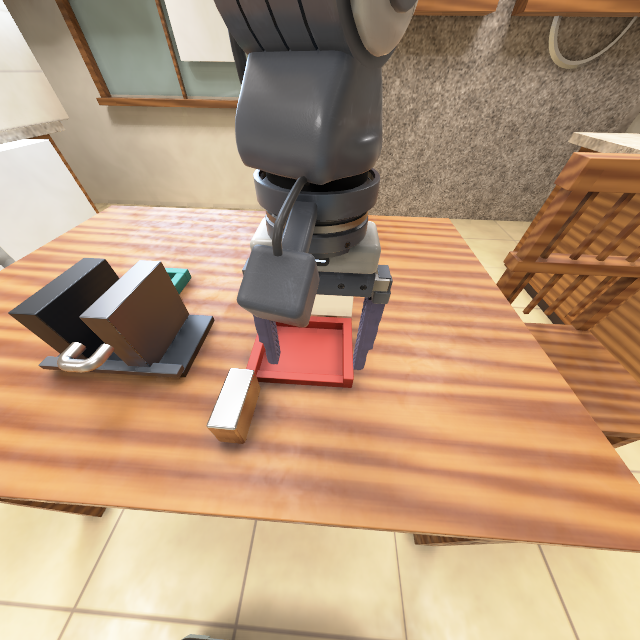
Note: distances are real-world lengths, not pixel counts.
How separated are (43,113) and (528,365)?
2.631 metres

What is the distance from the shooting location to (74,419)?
37.0 centimetres

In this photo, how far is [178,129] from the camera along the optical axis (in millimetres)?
2323

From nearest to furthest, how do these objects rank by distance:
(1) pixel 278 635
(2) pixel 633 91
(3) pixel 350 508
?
(3) pixel 350 508 → (1) pixel 278 635 → (2) pixel 633 91

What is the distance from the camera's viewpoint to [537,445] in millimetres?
351

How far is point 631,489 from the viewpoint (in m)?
0.315

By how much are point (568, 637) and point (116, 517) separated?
1.495 m

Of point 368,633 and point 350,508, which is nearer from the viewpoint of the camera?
point 350,508

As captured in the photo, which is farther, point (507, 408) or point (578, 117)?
point (578, 117)

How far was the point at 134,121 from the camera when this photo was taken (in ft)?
7.548

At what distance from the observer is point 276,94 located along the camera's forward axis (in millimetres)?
96

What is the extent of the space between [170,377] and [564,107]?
3.352 metres

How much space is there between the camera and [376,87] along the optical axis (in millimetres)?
101

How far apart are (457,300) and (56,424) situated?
0.783 metres

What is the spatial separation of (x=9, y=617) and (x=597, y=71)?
4290 mm

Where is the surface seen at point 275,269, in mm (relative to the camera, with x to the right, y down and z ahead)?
(-15, -17, 82)

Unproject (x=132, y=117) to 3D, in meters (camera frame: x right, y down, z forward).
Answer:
(-1.778, -1.920, 2.280)

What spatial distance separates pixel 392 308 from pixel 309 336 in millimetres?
209

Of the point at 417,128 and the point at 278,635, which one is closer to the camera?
the point at 278,635

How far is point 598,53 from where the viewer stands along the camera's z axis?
1761 mm

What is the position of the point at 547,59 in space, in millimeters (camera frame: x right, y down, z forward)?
(1720, -1969, 1817)

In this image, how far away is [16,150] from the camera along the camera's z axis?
4.042 ft

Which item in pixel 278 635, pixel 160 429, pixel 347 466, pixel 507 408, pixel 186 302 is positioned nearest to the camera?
pixel 347 466
